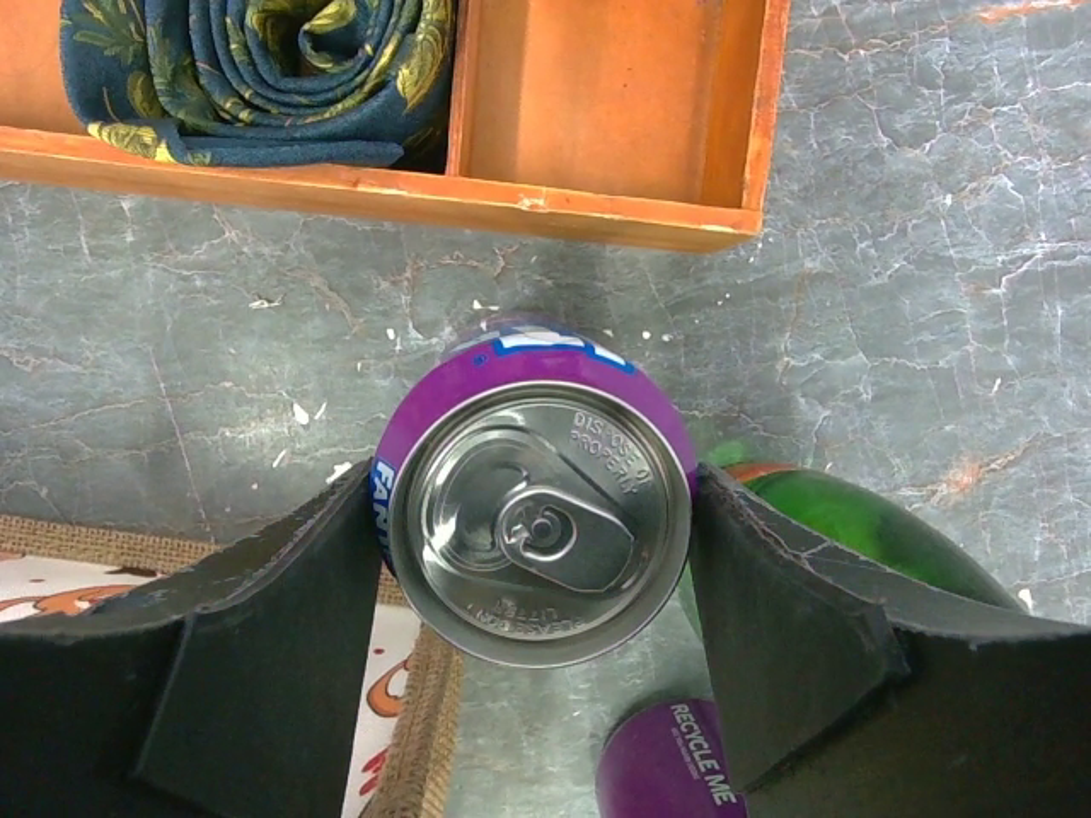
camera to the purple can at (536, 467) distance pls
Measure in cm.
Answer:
12.1 cm.
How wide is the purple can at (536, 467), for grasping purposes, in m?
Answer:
0.063 m.
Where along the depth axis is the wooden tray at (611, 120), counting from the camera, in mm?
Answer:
224 mm.
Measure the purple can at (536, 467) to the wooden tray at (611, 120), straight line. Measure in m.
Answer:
0.152 m.
